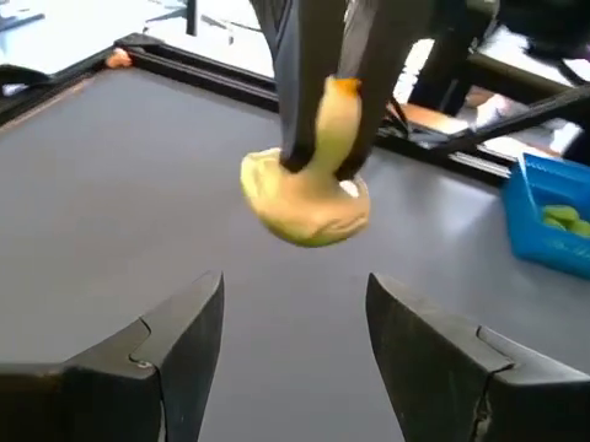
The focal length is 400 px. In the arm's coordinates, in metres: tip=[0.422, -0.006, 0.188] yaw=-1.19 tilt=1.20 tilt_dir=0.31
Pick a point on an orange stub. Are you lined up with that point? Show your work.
Orange stub: at (347, 86)
Going straight down, the gripper lands at: (291, 294)
Error right in the image: about -0.001 m
Error up in the image: about 0.009 m
Image right, in the arm's axes = (cos(yaw), sin(yaw)) = (cos(-1.19), sin(-1.19)) = (0.372, -0.928)
Image up, in the arm's axes = (-sin(yaw), cos(yaw)) = (0.928, 0.372)
Move = error right * image right + error up * image up = -0.001 * (0.372, -0.928) + 0.009 * (0.928, 0.372) = (0.008, 0.004) m
Goal = tip + move = (0.422, -0.006) + (0.008, 0.004) = (0.430, -0.002) m
Length of the move = sqrt(0.008^2 + 0.004^2) = 0.009 m
Lined up (within 0.02 m)? 0.009 < 0.02, so yes
